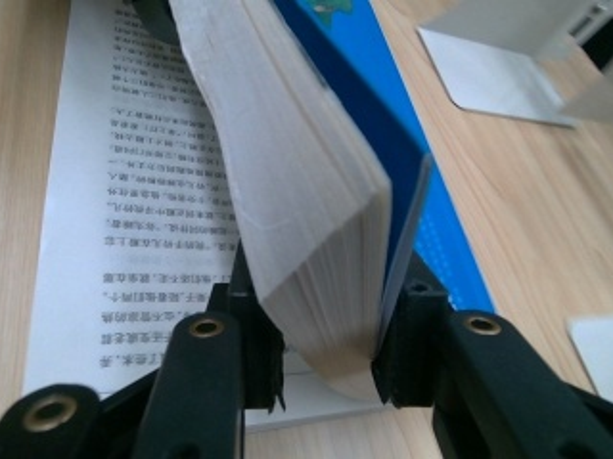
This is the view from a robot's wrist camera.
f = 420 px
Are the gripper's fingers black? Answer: Yes, they are black.
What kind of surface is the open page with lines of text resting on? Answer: The page is resting on a light wood-grain surface.
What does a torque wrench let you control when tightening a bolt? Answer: It lets you control how much turning force is applied to the bolt.
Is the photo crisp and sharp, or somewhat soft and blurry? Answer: The photo is somewhat soft and blurry.
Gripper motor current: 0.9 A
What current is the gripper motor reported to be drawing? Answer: 0.9 A
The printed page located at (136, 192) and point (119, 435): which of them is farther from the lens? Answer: printed page located at (136, 192)
